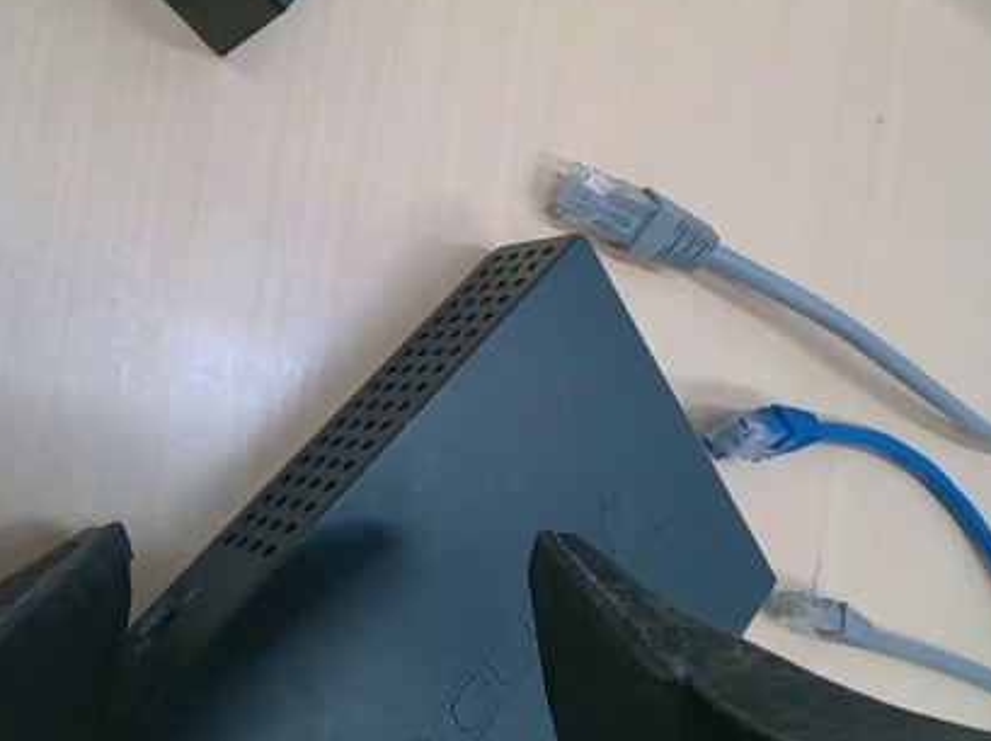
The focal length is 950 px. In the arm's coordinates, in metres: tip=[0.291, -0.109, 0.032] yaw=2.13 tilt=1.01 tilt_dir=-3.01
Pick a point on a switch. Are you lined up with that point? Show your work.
Switch: at (437, 579)
Where the gripper would land, going straight down: (325, 549)
Offset right in the picture: about 0.023 m
Offset up in the picture: about -0.007 m
Picture right, in the arm's axes = (cos(yaw), sin(yaw)) = (cos(2.13), sin(2.13)) = (-0.531, 0.848)
Picture up, in the arm's axes = (-sin(yaw), cos(yaw)) = (-0.848, -0.531)
Move = offset right * picture right + offset up * picture up = 0.023 * (-0.531, 0.848) + (-0.007) * (-0.848, -0.531) = (-0.006, 0.023) m
Goal = tip + move = (0.291, -0.109) + (-0.006, 0.023) = (0.285, -0.086) m
Distance to move = sqrt((-0.006)^2 + 0.023^2) = 0.024 m
Lined up (within 0.02 m)? 0.024 >= 0.02, so no
